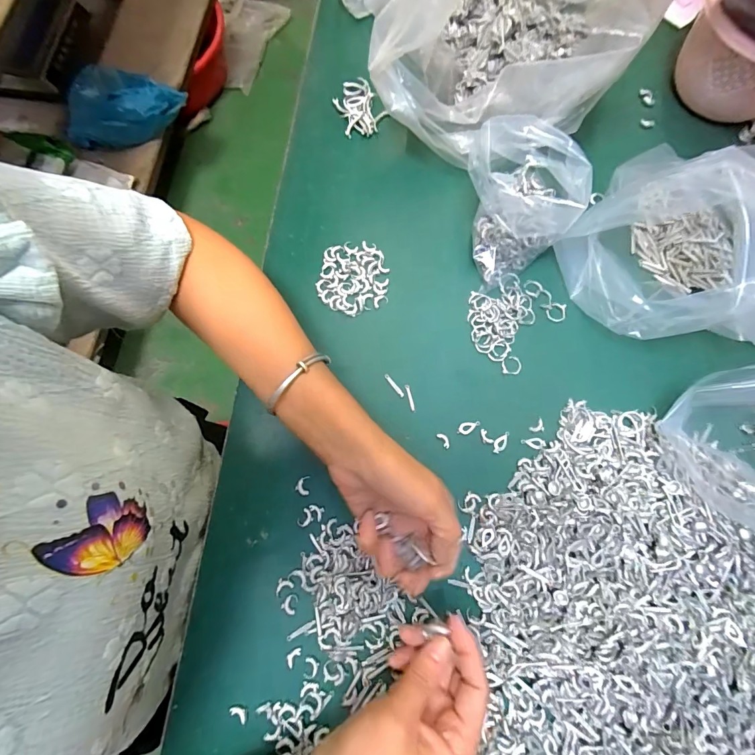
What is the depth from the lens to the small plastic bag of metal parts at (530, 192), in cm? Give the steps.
Edge pixels: (495, 116), (494, 287)
True size parallel to the image plane ≈ 15.1 cm
Size in the image = √((495 − 494)² + (287 − 116)²) = 171 px
Focal length ≈ 400 px
Distance = focal length × true size / size in the image = 400 × 15.1 / 171 = 35.3 cm
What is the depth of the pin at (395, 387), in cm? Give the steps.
Edge pixels: (384, 375), (404, 397)
True size parallel to the image plane ≈ 2.6 cm
Size in the image = √((404 − 384)² + (397 − 375)²) = 30 px
Distance = focal length × true size / size in the image = 400 × 2.6 / 30 = 34.7 cm
